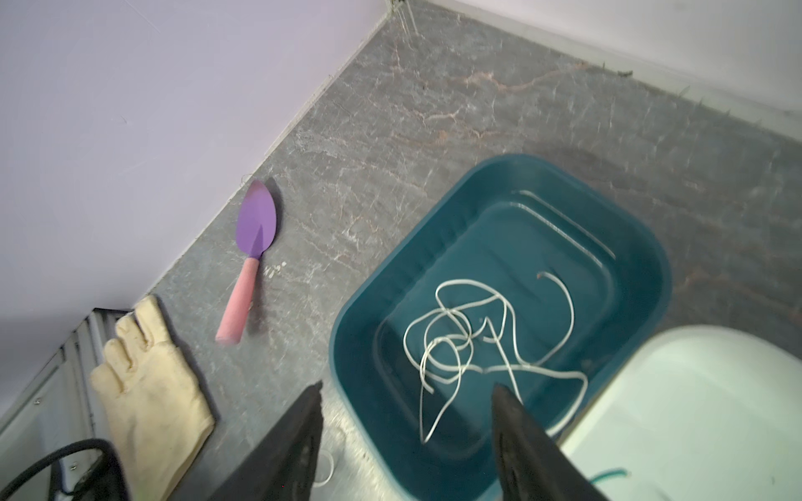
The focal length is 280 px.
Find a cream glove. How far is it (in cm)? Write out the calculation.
Pixel: (146, 383)
Opposite edges: (122, 317), (179, 479)
Size in the image = √((179 − 122)² + (479 − 317)²) = 172 px
Real size ≈ 23.8 cm
Distance = focal length × real size ÷ size in the image = 280 × 23.8 ÷ 172 = 38.7 cm
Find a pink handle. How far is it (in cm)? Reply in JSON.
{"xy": [232, 324], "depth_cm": 32.7}
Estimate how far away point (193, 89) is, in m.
0.391
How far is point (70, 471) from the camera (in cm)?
37.0
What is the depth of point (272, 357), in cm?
33.4
